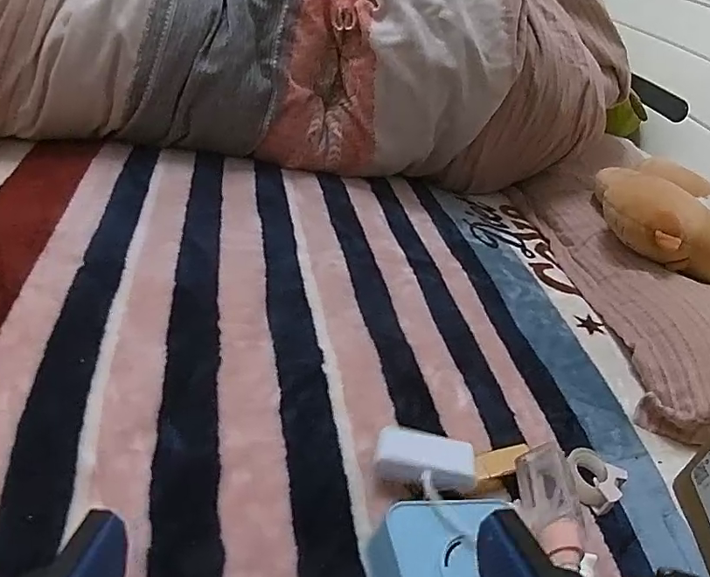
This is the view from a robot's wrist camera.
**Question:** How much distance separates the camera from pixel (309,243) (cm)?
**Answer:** Approximately 47.1 cm.

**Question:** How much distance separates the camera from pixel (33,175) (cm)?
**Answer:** Approximately 43.0 cm.

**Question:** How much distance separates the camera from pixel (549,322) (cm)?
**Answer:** Approximately 49.6 cm.

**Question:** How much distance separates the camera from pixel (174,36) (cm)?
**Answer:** Approximately 46.0 cm.

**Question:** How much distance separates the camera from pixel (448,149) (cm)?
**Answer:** Approximately 63.4 cm.

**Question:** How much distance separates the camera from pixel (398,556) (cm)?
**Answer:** Approximately 20.7 cm.

